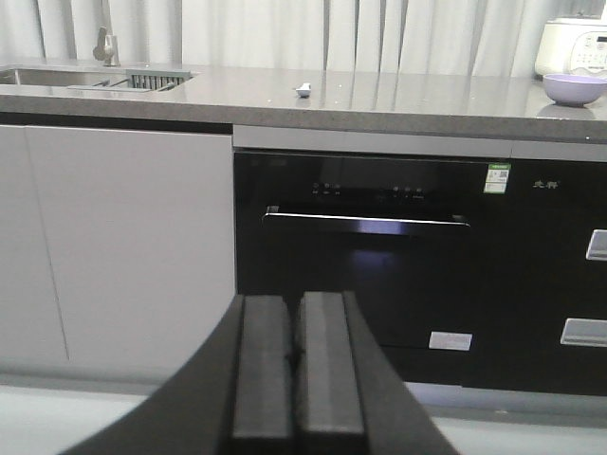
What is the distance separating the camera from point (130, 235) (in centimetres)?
111.7

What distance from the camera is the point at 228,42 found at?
1560 mm

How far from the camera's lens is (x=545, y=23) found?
1.404 meters

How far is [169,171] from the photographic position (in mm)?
1041

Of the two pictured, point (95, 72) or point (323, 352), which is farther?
point (95, 72)

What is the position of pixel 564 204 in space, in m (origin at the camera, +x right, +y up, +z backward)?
(0.583, 0.009, -1.007)

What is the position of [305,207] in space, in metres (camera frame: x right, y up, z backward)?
(0.032, 0.003, -1.042)

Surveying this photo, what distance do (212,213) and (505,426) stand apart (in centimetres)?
94.7

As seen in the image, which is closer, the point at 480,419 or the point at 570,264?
the point at 570,264

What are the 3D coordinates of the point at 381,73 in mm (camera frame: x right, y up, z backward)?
(289, 433, -1505)

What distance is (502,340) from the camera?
45.47 inches

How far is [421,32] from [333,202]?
2.493ft

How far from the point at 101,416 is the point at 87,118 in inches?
31.05

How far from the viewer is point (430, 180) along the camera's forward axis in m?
1.000

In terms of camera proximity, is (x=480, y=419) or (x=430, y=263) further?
(x=480, y=419)

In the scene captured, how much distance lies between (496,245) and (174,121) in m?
0.758

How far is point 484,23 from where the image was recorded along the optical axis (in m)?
1.453

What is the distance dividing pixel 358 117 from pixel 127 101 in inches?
19.00

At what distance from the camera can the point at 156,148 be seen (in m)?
1.023

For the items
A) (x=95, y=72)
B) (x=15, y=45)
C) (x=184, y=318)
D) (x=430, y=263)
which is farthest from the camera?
(x=15, y=45)

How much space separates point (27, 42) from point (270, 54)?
819mm

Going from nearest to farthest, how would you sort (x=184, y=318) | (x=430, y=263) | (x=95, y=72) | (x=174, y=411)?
(x=174, y=411) < (x=430, y=263) < (x=184, y=318) < (x=95, y=72)

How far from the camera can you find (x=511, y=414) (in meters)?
1.256
